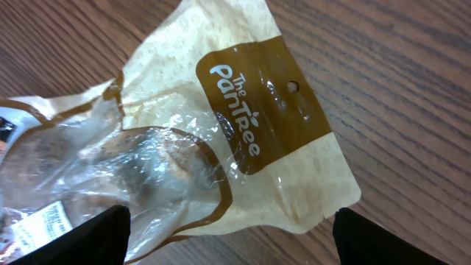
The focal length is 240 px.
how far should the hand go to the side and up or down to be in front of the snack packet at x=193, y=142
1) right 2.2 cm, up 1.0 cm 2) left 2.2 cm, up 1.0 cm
2

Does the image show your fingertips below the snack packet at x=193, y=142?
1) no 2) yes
2

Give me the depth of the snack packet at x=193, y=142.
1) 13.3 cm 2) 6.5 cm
1

